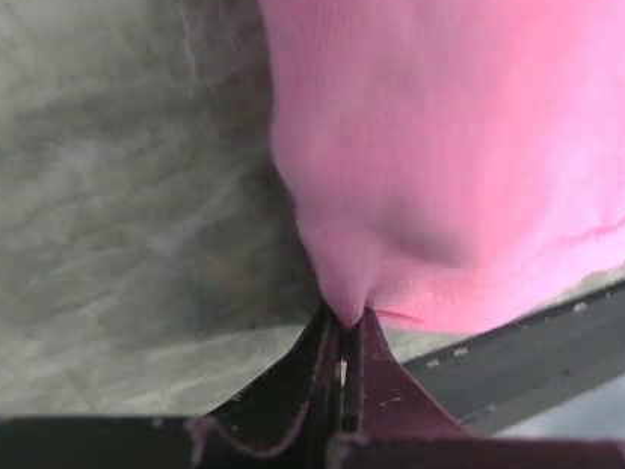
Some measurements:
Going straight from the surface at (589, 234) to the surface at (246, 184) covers 94 mm.
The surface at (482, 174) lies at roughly 112 mm from the camera.
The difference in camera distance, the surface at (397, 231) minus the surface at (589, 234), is -29 mm.
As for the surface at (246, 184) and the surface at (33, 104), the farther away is the surface at (246, 184).
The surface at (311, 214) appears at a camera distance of 111 mm.
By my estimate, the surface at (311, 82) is 89 mm from the camera.
